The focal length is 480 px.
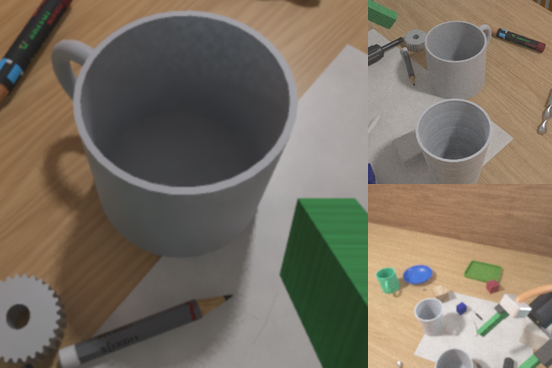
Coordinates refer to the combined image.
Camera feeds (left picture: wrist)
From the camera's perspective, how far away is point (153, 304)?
0.800 ft

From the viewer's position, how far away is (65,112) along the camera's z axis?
0.291m

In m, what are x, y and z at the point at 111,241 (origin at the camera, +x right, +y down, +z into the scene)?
(-0.040, 0.032, 0.258)

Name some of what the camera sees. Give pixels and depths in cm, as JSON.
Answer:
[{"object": "mug", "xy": [180, 126], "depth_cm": 28.4}, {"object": "gear", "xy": [8, 313], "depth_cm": 22.4}, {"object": "pencil", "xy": [137, 331], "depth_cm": 22.9}, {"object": "marker", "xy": [24, 51], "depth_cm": 29.2}]

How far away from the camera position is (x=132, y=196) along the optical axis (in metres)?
0.191

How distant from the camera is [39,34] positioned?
0.301 meters

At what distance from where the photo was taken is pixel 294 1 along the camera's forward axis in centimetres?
33.3

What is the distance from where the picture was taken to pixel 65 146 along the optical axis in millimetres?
281

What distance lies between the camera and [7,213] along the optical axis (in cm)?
26.2

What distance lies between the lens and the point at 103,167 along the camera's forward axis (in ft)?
0.605

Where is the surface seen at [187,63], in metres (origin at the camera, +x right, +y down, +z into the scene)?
(0.001, -0.062, 0.246)
